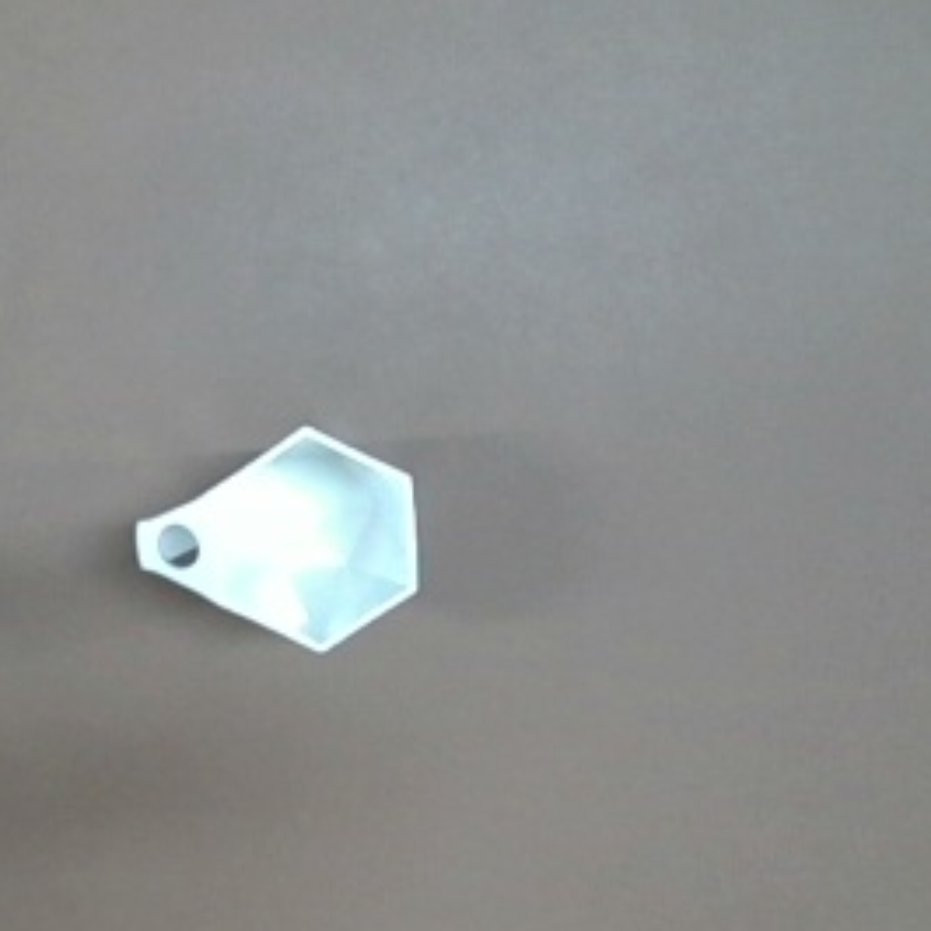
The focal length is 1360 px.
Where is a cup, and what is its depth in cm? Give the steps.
Location: (292, 537)
Endpoints: (207, 490), (413, 588)
Apparent size = sqrt((413 - 207)**2 + (588 - 490)**2) = 228 px
Real size ~ 9.9 cm
Depth = focal length * real size / apparent size = 1360 * 9.9 / 228 = 59.1 cm
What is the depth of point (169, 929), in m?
0.649
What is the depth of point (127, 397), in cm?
60.7
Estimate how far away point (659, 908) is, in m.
0.642
